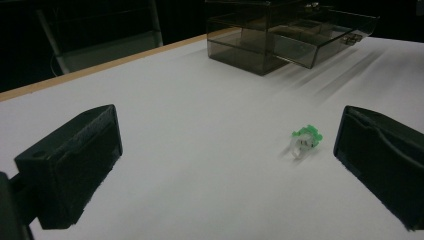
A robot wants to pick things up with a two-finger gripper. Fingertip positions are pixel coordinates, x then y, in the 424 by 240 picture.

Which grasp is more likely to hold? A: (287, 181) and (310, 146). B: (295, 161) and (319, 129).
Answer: B

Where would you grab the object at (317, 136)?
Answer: [[280, 135], [333, 147]]

